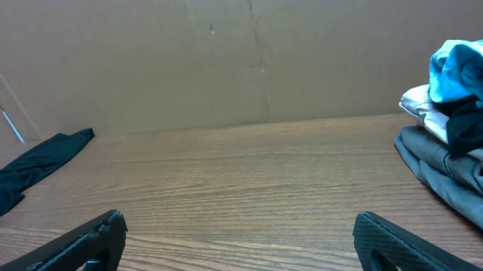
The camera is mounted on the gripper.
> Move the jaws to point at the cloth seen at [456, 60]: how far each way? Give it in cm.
26 to the right; 3 up
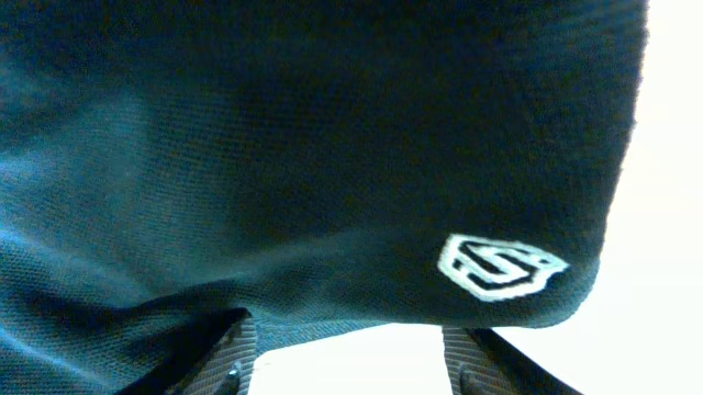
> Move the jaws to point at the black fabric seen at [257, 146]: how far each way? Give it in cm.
2 to the left; 5 up
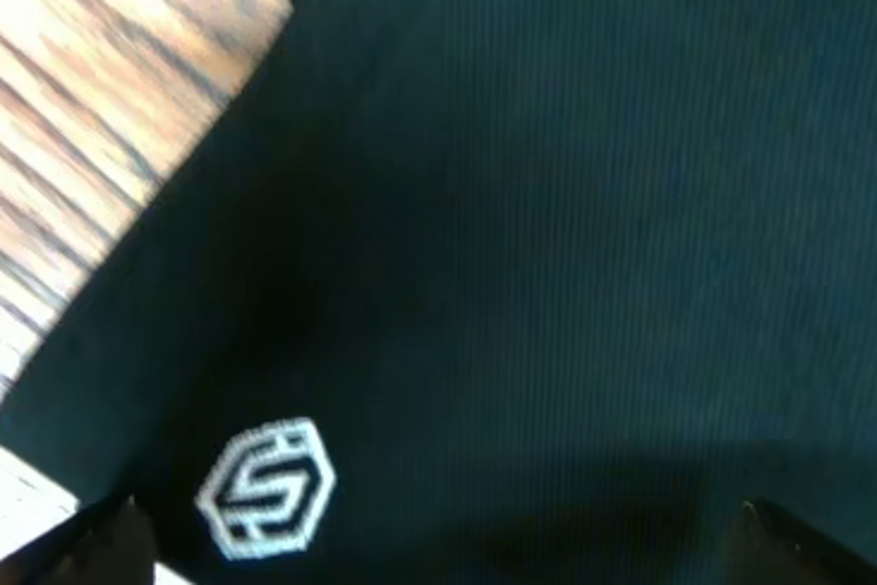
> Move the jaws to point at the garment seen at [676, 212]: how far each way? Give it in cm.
3 to the right; 3 up
